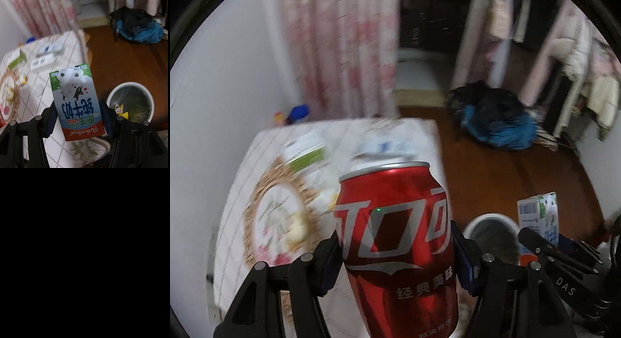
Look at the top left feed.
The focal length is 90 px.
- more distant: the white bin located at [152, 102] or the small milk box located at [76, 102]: white bin
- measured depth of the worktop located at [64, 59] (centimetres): 33.1
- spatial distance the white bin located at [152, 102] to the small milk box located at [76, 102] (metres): 0.428
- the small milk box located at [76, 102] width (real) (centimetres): 4.8
